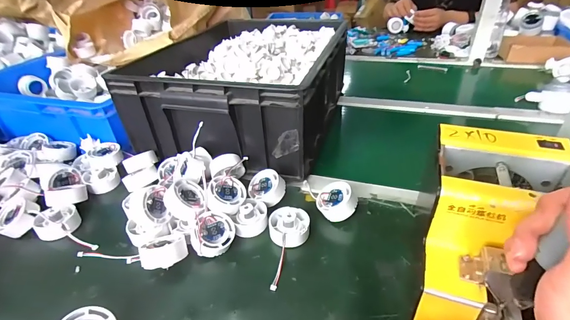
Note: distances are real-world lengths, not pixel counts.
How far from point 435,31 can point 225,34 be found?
2.742 feet

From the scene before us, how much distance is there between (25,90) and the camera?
28.57 inches

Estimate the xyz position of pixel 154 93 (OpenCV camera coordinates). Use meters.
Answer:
(-0.207, -0.105, 0.490)

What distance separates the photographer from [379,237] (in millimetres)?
417

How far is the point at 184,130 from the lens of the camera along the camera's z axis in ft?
1.77

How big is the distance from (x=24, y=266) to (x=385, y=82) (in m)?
1.00

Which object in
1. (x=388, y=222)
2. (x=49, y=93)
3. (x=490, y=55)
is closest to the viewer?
(x=388, y=222)

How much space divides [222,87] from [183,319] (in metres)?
0.30

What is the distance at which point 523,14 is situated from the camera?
99.9 centimetres

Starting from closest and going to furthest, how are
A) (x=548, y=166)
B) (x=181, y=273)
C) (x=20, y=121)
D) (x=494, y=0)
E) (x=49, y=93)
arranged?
1. (x=548, y=166)
2. (x=181, y=273)
3. (x=20, y=121)
4. (x=49, y=93)
5. (x=494, y=0)

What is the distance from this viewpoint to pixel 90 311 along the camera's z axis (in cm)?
31.1

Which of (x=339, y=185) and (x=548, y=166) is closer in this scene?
(x=548, y=166)

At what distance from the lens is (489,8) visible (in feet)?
2.79

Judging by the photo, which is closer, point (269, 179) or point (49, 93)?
point (269, 179)

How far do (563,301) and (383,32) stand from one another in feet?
4.24

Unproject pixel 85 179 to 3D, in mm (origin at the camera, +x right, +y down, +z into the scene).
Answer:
(-339, 32, 525)

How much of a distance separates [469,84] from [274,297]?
3.072ft

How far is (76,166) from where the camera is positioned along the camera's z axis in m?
0.56

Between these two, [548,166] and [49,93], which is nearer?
[548,166]

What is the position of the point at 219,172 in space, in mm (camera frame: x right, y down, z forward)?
(-106, 20, 502)

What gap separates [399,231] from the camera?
42.3 cm

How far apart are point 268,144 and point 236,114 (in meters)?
0.07

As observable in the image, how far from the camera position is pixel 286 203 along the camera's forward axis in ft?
1.56
